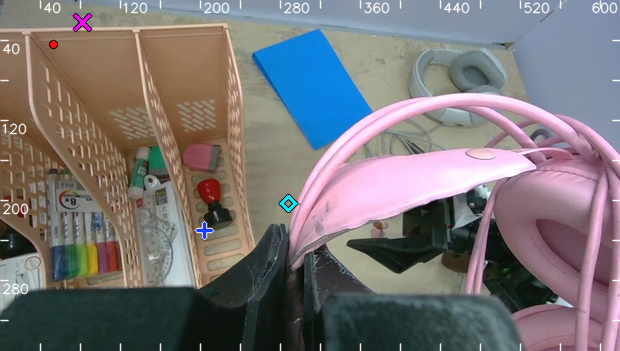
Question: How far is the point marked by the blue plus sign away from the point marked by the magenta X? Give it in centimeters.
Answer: The estimated distance from the point marked by the magenta X to the point marked by the blue plus sign is 43.8 cm.

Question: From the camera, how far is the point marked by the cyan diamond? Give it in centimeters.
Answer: The estimated depth of the point marked by the cyan diamond from the camera is 55.0 cm.

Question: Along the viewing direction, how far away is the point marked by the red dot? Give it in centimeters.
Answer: The image puts the point marked by the red dot at a depth of 27.3 cm.

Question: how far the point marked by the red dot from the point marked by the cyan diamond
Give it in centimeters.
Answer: The point marked by the red dot and the point marked by the cyan diamond sit about 36.9 cm from each other.

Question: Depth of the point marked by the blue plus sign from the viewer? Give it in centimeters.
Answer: Judging by eye, the point marked by the blue plus sign is 49.9 cm from the camera.

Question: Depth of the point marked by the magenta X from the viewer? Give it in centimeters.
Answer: The point marked by the magenta X lies at roughly 55.5 cm from the camera.

